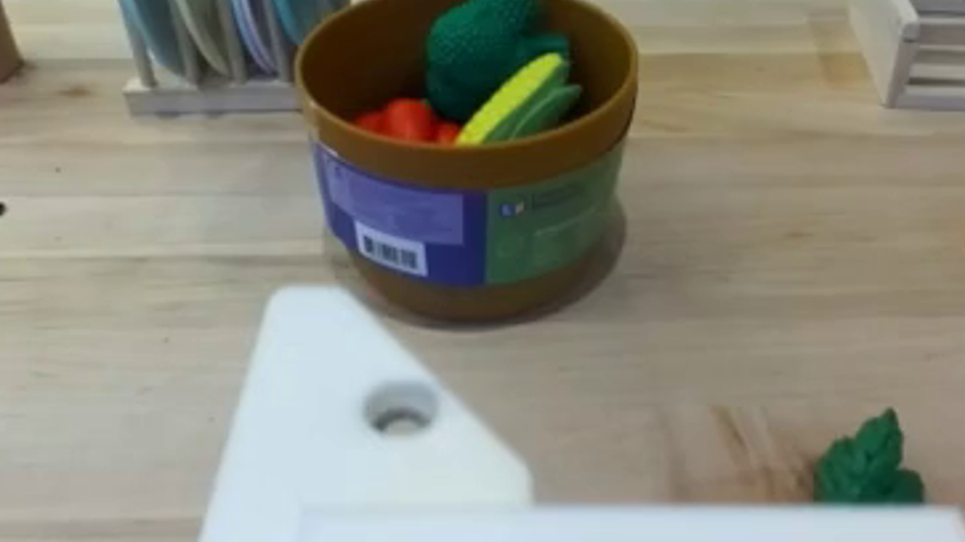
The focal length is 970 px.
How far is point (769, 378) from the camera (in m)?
0.383
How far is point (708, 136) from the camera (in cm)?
52.1
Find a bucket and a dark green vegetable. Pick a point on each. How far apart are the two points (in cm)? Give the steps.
Bucket: pixel (471, 189), depth ≈ 35.3 cm
Dark green vegetable: pixel (865, 463), depth ≈ 31.8 cm
Difference across the image ≈ 15.9 cm
Depth difference = 35.3 - 31.8 = 3.5 cm
Straight-line distance = √(difference across the image² + depth difference²) = √(15.9² + 3.5²) = 16.3 cm
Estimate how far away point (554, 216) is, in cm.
37.4
